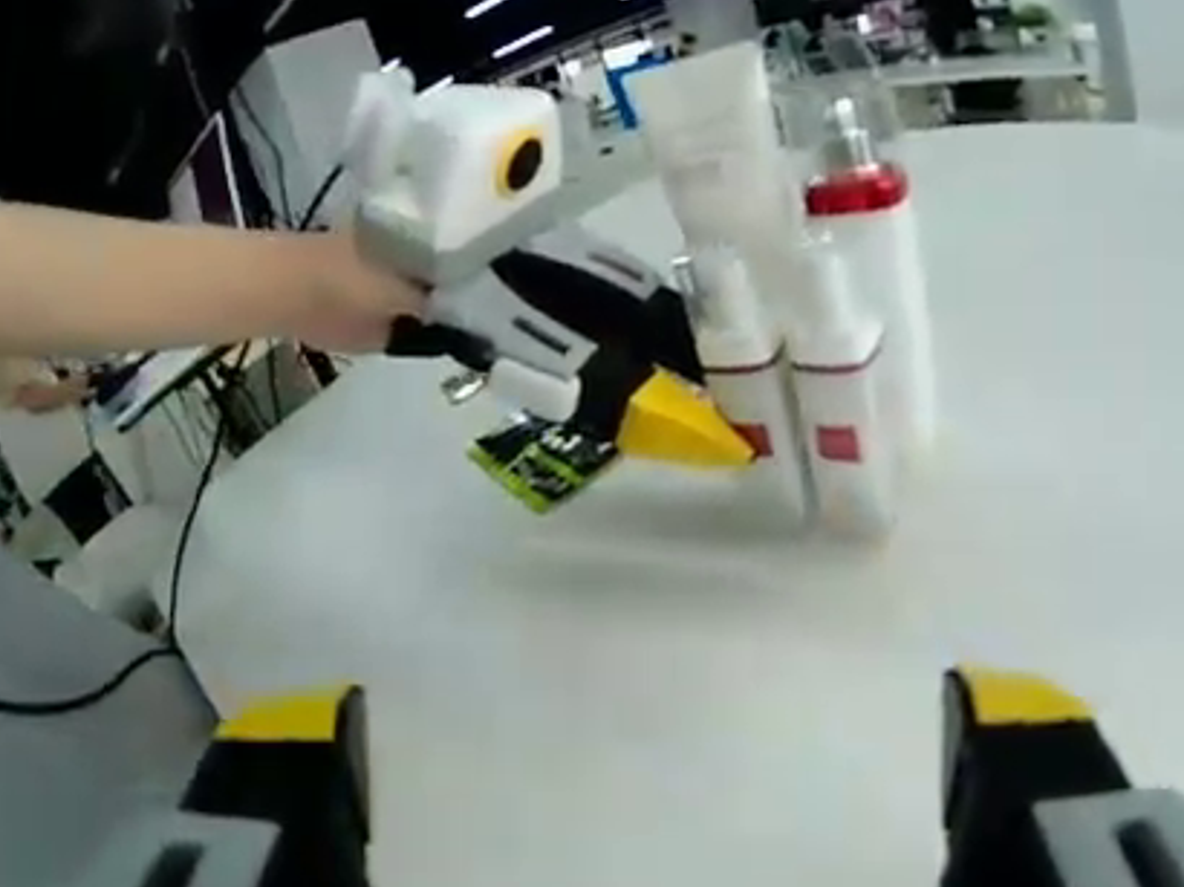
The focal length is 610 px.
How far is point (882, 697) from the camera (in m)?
0.17
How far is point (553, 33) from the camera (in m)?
4.85
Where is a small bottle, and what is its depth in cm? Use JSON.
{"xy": [836, 339], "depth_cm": 18.2}
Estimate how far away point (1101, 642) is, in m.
0.15
